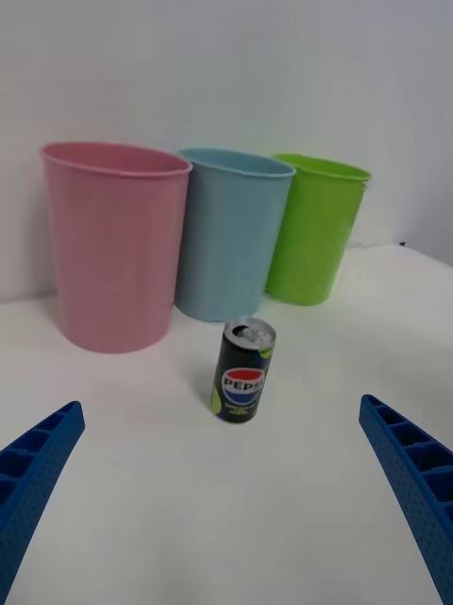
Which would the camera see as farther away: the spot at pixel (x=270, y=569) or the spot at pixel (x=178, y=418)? the spot at pixel (x=178, y=418)
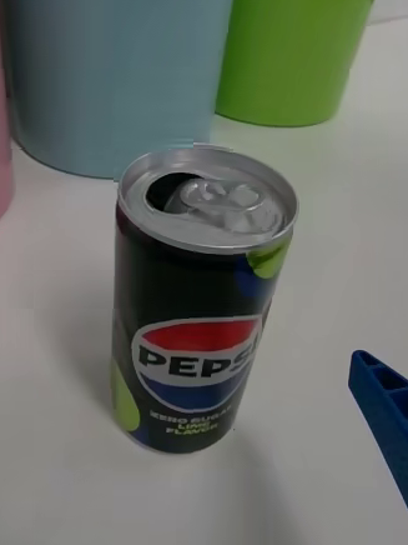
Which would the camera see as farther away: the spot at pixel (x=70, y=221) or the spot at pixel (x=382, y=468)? the spot at pixel (x=70, y=221)
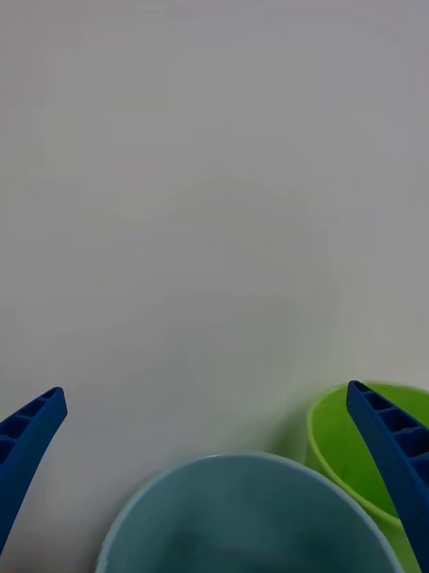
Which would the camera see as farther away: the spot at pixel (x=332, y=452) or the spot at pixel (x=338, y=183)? the spot at pixel (x=332, y=452)
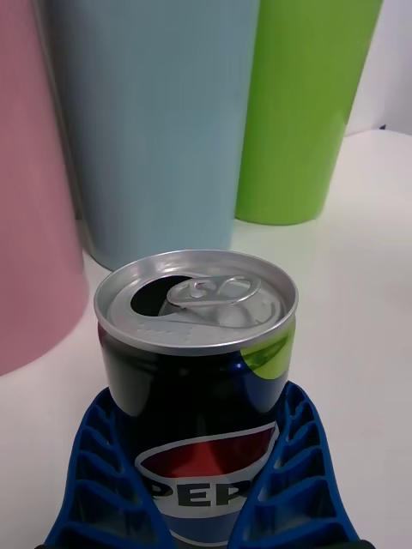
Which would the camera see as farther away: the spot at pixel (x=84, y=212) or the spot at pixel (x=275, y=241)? the spot at pixel (x=275, y=241)
